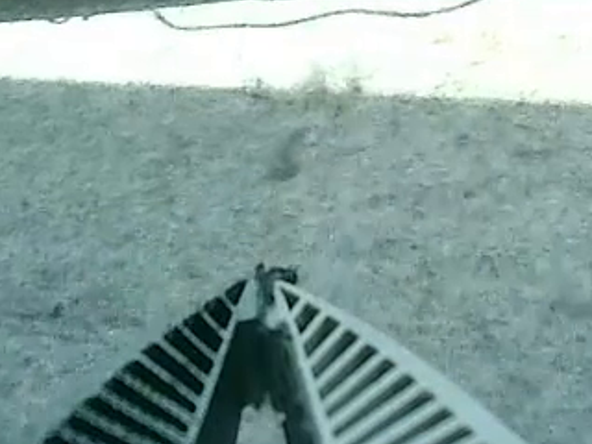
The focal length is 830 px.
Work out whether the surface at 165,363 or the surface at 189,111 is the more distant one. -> The surface at 189,111.
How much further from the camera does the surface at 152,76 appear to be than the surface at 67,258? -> 6.0 cm.
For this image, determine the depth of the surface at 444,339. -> 25.7 cm.
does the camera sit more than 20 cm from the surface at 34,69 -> Yes.
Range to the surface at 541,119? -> 31.1 cm.
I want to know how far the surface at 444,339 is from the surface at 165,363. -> 16.1 cm.
